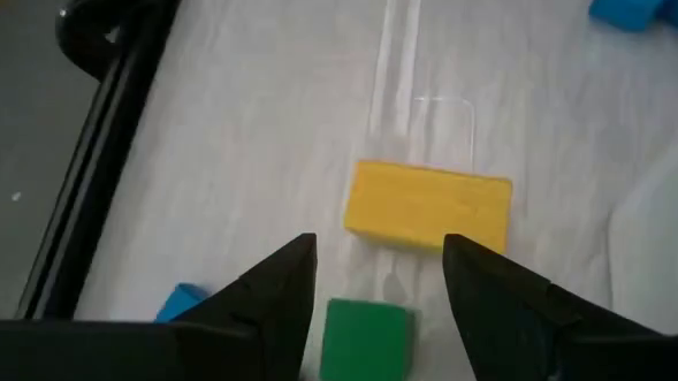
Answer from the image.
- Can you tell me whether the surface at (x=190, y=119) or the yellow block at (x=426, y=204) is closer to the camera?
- The yellow block at (x=426, y=204).
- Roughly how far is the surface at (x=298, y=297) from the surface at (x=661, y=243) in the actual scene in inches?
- 5.4 inches.
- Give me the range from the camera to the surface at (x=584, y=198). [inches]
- 6.0 inches.
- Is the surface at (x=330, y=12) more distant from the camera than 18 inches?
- Nope.
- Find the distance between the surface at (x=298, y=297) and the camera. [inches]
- 3.3 inches.
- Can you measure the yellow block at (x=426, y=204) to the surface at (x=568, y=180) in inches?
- 2.6 inches.
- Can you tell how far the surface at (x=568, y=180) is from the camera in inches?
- 6.1 inches.
